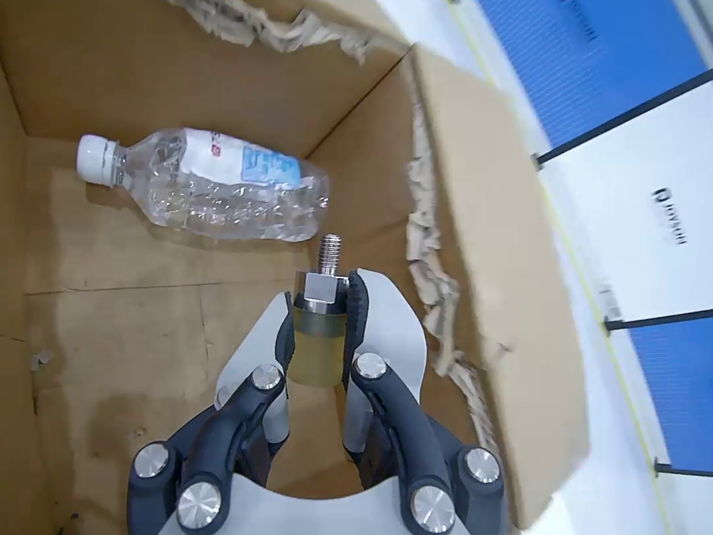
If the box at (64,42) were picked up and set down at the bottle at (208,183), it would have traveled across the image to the right.
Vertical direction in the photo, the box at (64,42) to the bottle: down.
